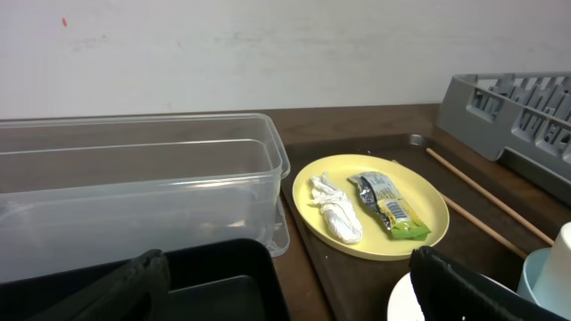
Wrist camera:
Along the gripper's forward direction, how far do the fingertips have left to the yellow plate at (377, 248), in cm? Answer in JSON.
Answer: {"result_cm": 16.4}
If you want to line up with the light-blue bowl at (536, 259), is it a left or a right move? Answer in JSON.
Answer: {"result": "right"}
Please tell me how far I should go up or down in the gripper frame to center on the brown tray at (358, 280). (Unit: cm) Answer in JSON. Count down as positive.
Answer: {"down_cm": 15.1}
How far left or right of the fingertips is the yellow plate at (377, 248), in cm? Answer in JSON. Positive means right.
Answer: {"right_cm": 9.5}
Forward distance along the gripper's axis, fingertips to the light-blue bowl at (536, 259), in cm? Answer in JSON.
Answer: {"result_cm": 11.7}
